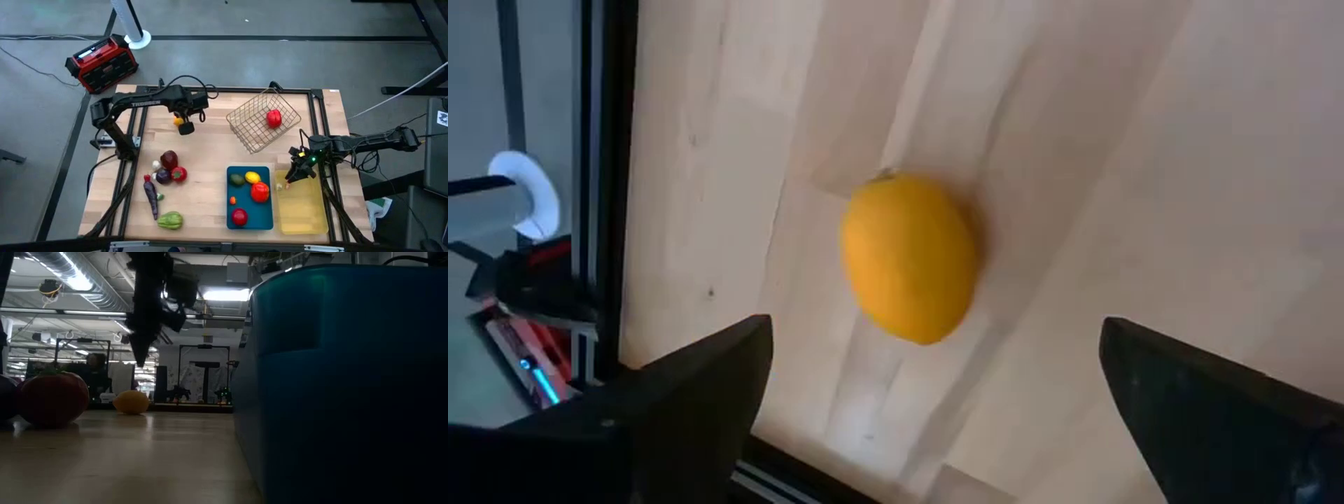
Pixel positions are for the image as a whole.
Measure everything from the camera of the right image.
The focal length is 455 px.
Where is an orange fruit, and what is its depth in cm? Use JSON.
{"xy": [909, 255], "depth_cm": 18.9}
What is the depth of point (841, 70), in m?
0.21
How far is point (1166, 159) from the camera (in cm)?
18.6
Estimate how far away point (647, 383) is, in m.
0.07
